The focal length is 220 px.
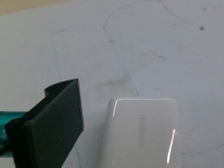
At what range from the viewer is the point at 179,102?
170 mm

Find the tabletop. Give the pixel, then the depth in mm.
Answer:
[222,38], 205 mm

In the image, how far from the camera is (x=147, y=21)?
0.754 ft

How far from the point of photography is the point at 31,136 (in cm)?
7.0

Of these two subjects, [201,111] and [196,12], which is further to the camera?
[196,12]

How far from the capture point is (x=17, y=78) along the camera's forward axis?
0.205 m

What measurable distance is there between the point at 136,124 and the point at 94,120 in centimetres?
4.7

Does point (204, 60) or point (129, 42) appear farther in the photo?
point (129, 42)

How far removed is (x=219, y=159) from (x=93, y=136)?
0.091 metres

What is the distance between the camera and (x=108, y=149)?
127 millimetres

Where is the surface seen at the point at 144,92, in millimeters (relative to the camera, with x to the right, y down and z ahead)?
(27, 7, 180)

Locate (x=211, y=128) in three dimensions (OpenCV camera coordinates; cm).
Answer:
(7.4, 3.3, 15.4)

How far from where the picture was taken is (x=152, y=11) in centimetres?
23.8

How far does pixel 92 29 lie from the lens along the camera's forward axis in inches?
9.13

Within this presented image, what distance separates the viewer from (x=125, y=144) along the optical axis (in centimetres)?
12.8

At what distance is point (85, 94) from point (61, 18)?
0.101m

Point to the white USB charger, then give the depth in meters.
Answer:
(142,138), 0.128 meters

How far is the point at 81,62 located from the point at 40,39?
0.054 metres
